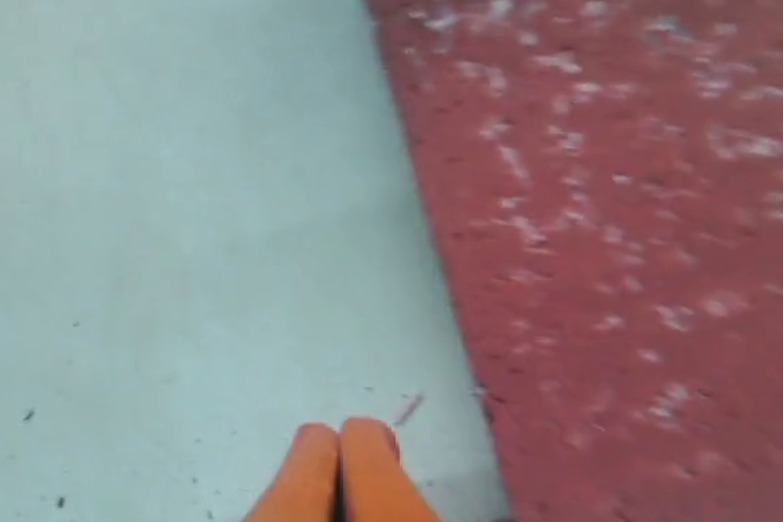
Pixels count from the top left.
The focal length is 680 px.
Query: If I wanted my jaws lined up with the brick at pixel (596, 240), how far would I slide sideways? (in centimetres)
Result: 5.5 cm to the right.
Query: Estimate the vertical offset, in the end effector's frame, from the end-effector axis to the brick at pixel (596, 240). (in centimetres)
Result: 3.1 cm up.
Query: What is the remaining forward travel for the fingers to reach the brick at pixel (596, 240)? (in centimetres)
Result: 4.0 cm.
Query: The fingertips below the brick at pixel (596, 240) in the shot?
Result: Yes.
